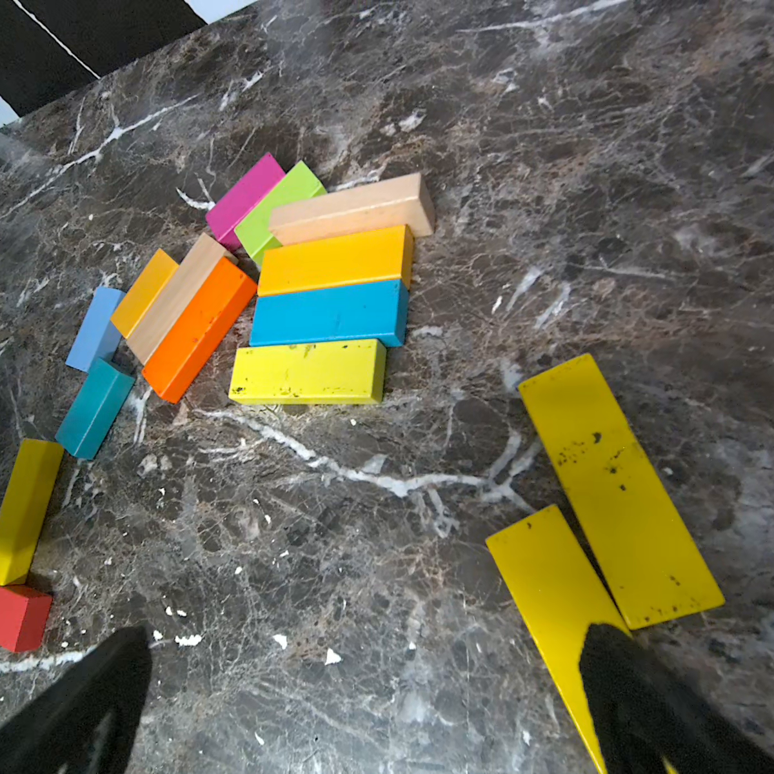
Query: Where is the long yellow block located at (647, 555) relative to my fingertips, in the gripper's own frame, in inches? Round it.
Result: The TCP reaches the long yellow block located at (647, 555) after a tool-frame translation of 4 inches to the right, 1 inch down and 2 inches forward.
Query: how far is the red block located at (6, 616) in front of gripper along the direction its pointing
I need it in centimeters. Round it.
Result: Still 12 centimeters.
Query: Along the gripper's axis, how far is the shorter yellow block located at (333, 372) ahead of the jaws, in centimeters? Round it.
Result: Looks like 14 centimeters.
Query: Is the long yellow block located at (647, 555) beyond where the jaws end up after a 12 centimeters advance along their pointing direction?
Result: nope
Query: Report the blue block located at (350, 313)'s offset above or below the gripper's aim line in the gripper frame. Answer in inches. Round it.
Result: The gripper's vertical error to the blue block located at (350, 313), expressed in its own frame, is 1 inch up.
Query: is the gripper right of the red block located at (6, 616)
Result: yep
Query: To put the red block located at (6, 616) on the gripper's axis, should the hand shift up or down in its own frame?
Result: In the tool frame, pointing straight at the red block located at (6, 616) requires the gripper to move down.
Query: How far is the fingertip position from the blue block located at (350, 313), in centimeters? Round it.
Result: The fingertips are 16 centimeters from the blue block located at (350, 313).
